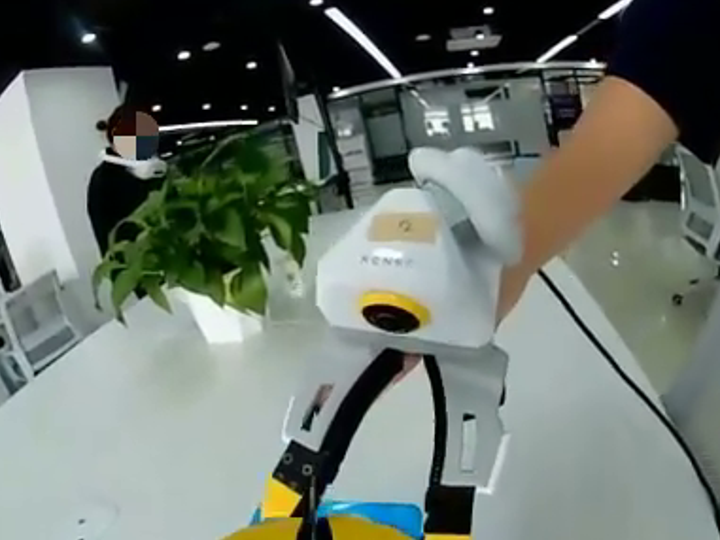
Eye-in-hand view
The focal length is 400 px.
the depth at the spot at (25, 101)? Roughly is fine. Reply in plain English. From the viewpoint of this photo, the spot at (25, 101) is 208cm away.
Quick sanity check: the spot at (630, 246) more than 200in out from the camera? No.
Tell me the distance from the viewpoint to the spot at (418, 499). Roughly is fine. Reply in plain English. From where the picture was taken, the spot at (418, 499) is about 29cm away.
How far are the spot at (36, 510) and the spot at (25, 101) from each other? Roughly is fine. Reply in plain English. A straight line from the spot at (36, 510) to the spot at (25, 101) would be 326cm long.
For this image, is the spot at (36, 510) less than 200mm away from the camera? No.
